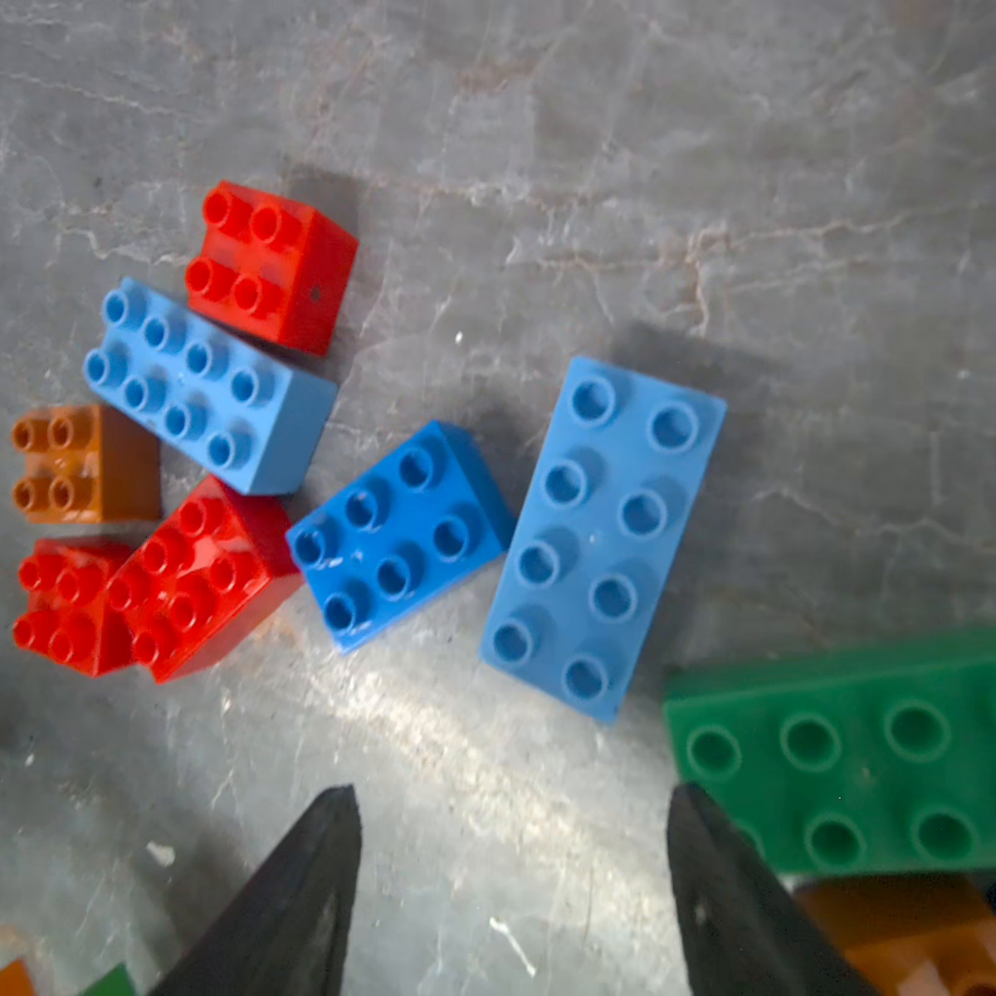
How should the TCP move, along its own three axes, to reach the green brick near x=885, y=749 in m? -> I'd say 0.06 meters right, 0.01 meters up and 0.00 meters forward.
